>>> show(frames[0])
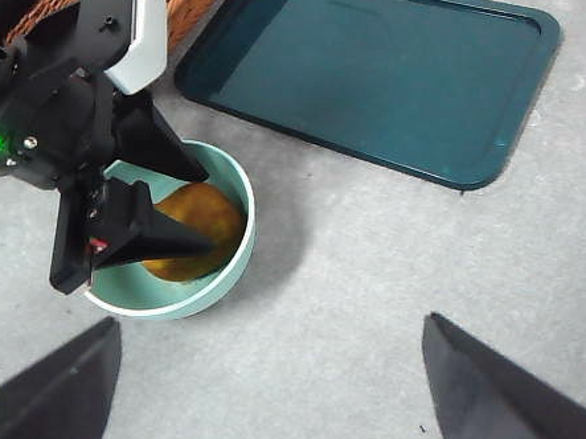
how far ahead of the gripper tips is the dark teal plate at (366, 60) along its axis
That'd be 35.9 cm.

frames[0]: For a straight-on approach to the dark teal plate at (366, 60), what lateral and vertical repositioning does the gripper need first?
It needs 7.2 cm to the right and 0.1 cm up.

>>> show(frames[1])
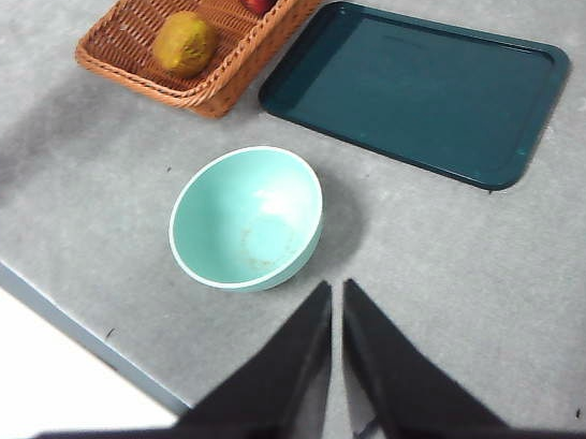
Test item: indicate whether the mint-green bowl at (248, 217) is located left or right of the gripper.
Left, as far as I can tell.

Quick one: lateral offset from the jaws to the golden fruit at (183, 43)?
My estimate is 15.0 cm to the left.

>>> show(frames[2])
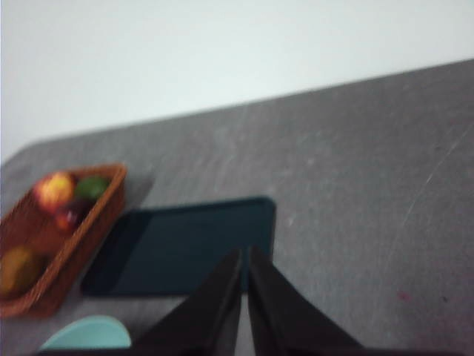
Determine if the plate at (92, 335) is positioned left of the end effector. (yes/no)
yes

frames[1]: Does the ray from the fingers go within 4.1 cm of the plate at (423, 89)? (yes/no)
no

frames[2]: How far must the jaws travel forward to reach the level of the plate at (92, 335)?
Approximately 17.0 cm.

